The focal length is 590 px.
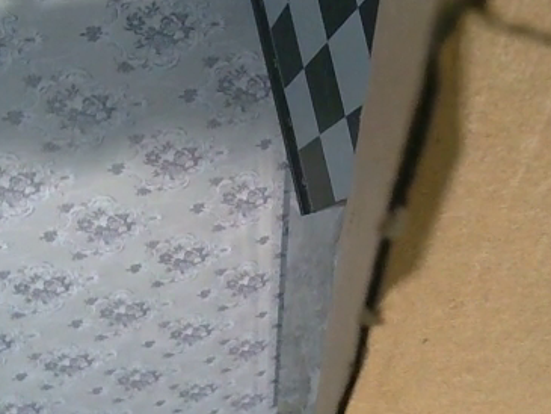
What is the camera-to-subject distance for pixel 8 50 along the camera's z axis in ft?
1.380

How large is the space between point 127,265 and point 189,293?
0.081 metres

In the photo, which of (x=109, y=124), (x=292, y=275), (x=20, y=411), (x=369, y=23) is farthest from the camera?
(x=20, y=411)

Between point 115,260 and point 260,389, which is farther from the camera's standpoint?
point 260,389

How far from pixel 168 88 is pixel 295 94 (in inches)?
5.81

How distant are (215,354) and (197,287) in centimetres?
12.0

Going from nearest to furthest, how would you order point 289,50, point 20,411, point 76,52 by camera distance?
point 289,50 → point 76,52 → point 20,411

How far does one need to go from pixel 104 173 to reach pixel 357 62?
289 millimetres

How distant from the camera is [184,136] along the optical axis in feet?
1.664

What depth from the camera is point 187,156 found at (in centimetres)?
52.0

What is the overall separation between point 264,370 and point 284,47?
0.500 metres

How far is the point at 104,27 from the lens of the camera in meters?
0.432

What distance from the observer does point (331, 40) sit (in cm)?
30.1

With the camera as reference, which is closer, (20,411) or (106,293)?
(106,293)

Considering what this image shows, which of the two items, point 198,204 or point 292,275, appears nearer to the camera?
point 198,204

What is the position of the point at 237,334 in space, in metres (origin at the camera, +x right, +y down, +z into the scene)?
(-0.043, 0.150, 0.692)

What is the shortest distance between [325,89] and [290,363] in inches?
17.04

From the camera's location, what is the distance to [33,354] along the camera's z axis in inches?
23.67

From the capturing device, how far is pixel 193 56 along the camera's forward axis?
46.6 cm

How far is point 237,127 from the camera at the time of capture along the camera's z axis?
0.519 meters

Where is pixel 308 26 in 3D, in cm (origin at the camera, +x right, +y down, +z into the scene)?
(1.9, -9.8, 32.5)

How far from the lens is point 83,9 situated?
420 mm

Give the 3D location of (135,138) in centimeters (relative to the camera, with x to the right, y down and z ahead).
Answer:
(-11.3, -5.5, 49.3)
